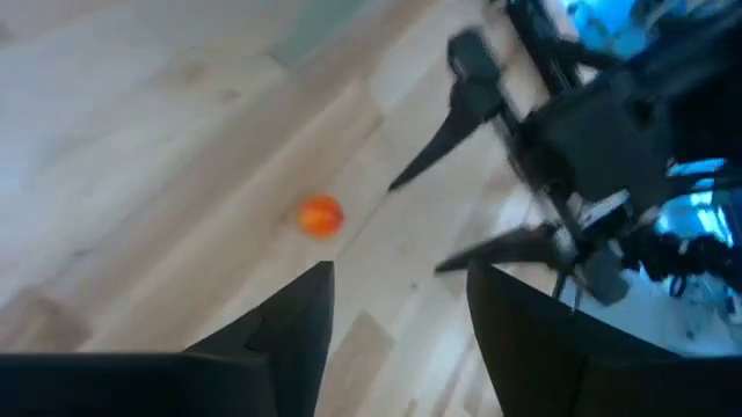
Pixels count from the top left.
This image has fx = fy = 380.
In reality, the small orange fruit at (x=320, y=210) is 0.03 metres wide.
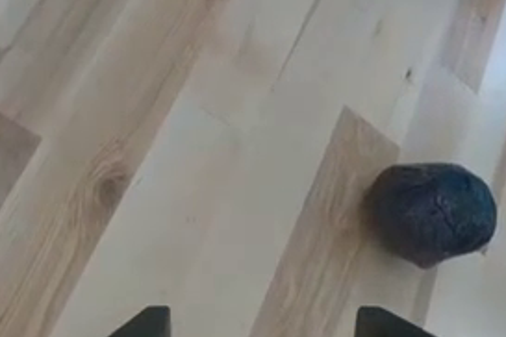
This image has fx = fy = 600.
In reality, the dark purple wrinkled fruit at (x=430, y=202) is 0.06 metres wide.
